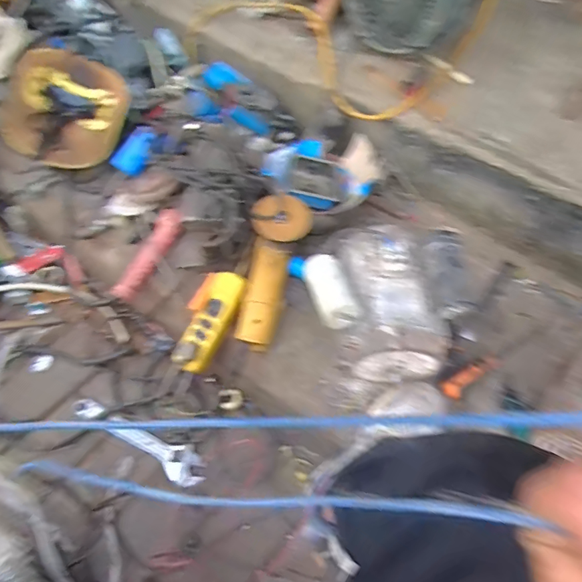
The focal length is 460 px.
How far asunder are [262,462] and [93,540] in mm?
324

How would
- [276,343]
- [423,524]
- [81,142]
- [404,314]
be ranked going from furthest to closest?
[81,142] → [276,343] → [404,314] → [423,524]

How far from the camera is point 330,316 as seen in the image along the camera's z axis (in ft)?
2.165

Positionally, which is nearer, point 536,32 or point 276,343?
point 276,343

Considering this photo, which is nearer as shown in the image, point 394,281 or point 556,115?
point 394,281

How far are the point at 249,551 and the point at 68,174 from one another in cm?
85.9

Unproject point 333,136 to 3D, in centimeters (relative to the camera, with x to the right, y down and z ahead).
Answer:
(8.9, -32.5, 95.6)

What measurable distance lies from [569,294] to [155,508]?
2.956 ft

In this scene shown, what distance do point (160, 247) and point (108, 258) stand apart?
0.136 metres

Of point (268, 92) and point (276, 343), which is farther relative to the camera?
point (268, 92)

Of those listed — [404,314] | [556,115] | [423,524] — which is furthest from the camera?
[556,115]

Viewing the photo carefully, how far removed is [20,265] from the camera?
1.049 metres

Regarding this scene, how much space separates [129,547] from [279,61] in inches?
40.71

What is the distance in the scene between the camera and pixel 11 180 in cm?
105.8

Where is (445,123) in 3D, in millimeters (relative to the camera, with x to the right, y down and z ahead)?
(306, -331, 899)

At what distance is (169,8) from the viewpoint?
1.177 metres

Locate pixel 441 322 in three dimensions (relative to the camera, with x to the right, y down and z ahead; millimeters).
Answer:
(223, 47, 672)

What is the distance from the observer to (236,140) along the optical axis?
91.8 cm

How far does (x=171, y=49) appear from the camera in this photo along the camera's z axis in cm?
105.5

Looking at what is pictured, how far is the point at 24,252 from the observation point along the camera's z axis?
1077 mm

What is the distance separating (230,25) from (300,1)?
173mm

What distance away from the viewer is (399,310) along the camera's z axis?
66.8 cm

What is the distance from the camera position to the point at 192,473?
852mm
